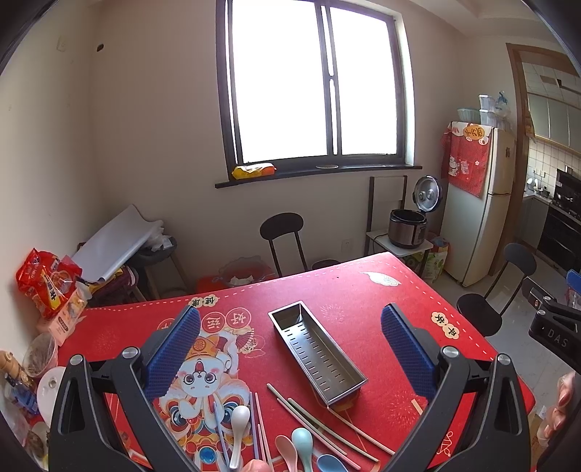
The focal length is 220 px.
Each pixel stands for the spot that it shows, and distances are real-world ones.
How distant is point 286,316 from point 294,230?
2.235 ft

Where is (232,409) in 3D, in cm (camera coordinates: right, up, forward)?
(-11.4, -34.0, 35.0)

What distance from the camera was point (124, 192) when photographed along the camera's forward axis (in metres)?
1.071

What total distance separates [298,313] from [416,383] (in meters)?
0.532

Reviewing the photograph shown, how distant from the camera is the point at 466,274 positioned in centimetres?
146.3

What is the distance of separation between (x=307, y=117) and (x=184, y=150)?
809 mm

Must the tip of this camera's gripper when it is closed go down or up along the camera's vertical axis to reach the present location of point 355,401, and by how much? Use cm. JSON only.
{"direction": "down", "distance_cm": 28.3}

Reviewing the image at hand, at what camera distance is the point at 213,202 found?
125.8cm

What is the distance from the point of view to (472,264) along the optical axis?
4.575 feet

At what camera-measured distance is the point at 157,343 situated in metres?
0.078

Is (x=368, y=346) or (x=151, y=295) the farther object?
(x=151, y=295)

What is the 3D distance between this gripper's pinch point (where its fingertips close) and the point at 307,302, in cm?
52.1

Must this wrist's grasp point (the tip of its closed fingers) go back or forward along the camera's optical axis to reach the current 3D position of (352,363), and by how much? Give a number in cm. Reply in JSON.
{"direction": "forward", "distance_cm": 26.4}

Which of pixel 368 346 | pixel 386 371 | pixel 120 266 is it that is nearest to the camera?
pixel 386 371

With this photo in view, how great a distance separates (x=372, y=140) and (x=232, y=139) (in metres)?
1.049

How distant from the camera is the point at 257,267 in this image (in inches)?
57.33

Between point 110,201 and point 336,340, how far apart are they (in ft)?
4.719

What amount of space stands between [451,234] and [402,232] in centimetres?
73.8

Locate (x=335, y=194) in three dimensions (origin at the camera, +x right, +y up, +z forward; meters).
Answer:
(0.311, 0.319, 1.451)

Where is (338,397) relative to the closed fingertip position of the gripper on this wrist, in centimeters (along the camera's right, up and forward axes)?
(9.1, -25.0, 20.0)

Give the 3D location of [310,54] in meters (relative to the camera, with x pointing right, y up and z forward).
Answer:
(0.146, 1.251, 1.099)

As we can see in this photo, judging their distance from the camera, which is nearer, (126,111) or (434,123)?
(126,111)

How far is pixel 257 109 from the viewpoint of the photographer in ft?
3.969

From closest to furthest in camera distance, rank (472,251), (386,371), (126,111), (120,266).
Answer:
(386,371)
(120,266)
(126,111)
(472,251)

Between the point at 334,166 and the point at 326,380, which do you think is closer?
the point at 326,380

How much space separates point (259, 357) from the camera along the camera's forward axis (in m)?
0.472

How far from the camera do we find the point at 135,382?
5.2 centimetres
